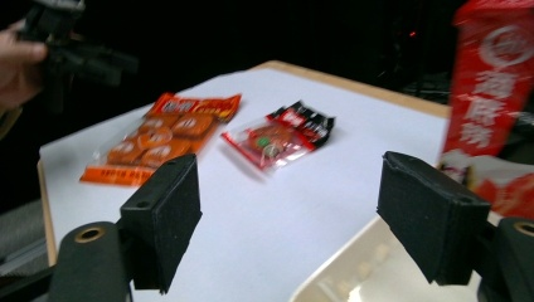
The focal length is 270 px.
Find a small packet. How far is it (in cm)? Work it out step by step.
Location: (277, 139)
Edge pixels: (242, 154), (329, 117)
Apparent size = √((329 − 242)² + (154 − 117)²) = 95 px
True size ≈ 14.5 cm
Depth = focal length × true size / apparent size = 270 × 14.5 / 95 = 41.2 cm
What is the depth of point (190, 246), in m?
0.29
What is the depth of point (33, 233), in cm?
123.5
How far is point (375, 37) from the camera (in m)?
1.54
